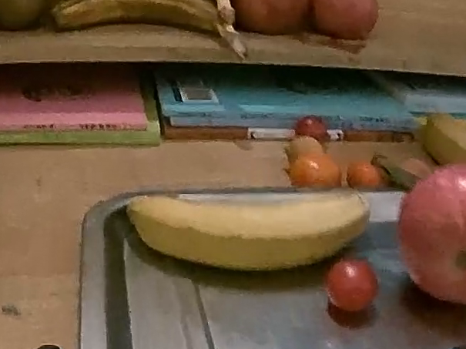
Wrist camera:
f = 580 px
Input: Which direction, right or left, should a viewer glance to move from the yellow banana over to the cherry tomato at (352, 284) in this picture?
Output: Right
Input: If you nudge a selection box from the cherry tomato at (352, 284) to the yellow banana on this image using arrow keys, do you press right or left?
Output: Left
